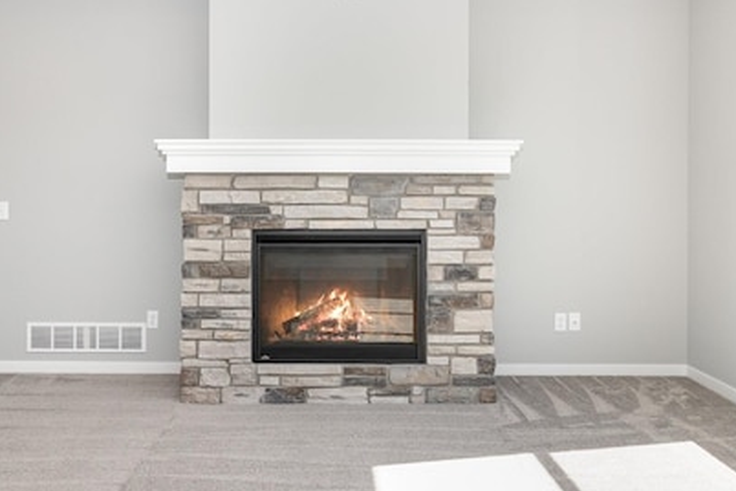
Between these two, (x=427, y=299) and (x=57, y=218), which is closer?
(x=427, y=299)

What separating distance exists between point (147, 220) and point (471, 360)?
7.07 ft

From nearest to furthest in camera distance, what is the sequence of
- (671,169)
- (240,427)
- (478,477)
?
(478,477) < (240,427) < (671,169)

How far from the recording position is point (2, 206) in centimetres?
429

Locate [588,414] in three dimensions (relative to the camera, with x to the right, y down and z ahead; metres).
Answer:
(1.12, 0.85, 3.35)

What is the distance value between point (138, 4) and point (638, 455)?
3726mm

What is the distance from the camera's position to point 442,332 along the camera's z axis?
3.58 metres

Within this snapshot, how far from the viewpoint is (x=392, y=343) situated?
3647 millimetres

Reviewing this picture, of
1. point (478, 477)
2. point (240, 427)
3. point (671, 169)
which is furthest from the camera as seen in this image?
point (671, 169)

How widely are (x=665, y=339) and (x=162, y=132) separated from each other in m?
3.36

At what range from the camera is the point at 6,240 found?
169 inches

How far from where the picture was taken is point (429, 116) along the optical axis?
360cm

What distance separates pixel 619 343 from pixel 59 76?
3.83 m

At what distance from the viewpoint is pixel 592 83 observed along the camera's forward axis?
155 inches

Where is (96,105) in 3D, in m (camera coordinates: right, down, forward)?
(-1.67, -0.87, 4.19)

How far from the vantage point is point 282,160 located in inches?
139

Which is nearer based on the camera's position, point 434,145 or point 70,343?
point 434,145

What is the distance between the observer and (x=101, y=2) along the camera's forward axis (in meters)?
4.13

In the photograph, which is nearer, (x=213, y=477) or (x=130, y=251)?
(x=213, y=477)

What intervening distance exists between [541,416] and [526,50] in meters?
2.14

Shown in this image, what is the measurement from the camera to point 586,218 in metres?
4.01

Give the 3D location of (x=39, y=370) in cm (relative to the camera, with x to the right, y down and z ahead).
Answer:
(-199, 75, 432)

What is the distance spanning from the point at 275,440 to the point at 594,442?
1428 mm
